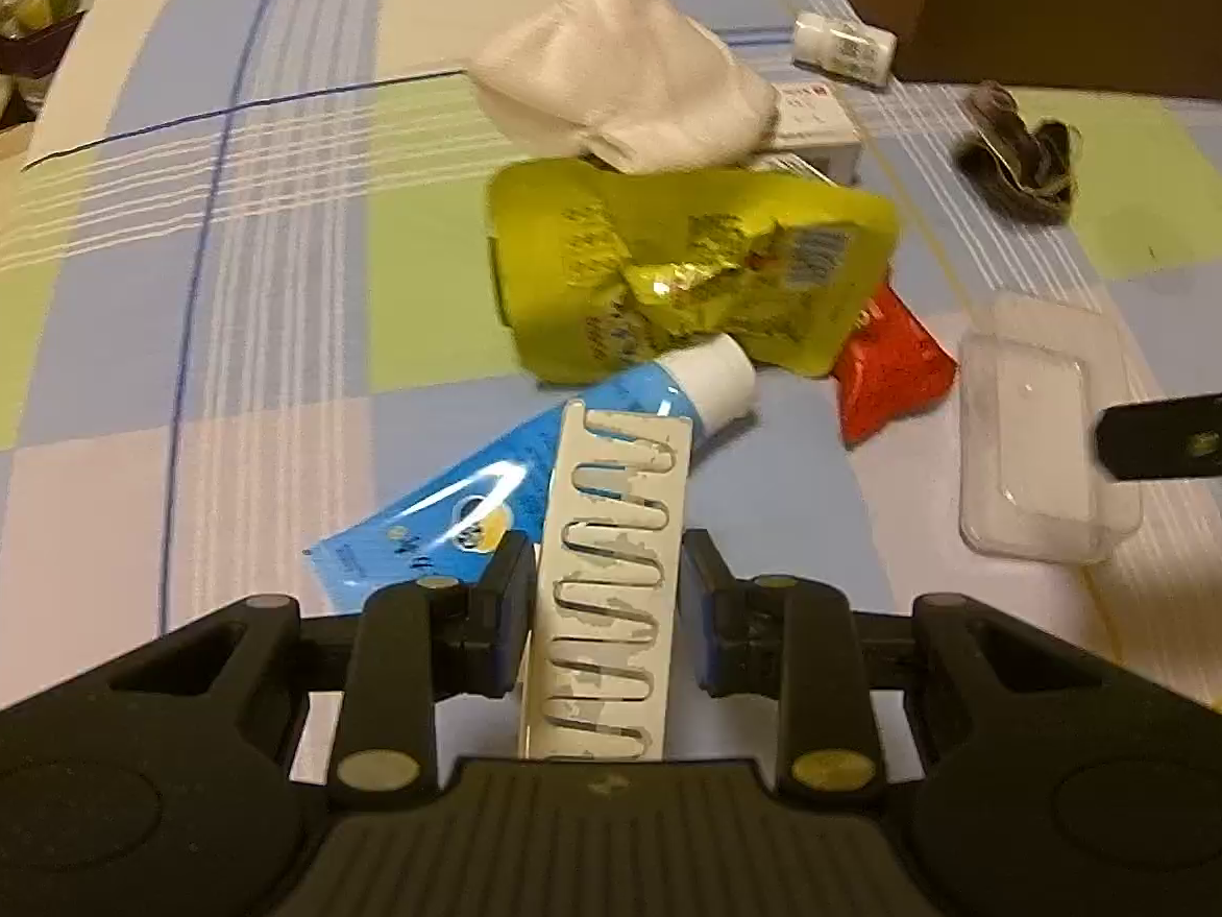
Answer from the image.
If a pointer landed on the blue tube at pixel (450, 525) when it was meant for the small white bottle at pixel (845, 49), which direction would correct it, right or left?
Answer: Right.
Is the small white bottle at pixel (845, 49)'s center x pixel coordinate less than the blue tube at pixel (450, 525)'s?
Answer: No.
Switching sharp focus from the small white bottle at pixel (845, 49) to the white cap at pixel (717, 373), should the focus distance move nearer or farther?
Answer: Nearer.
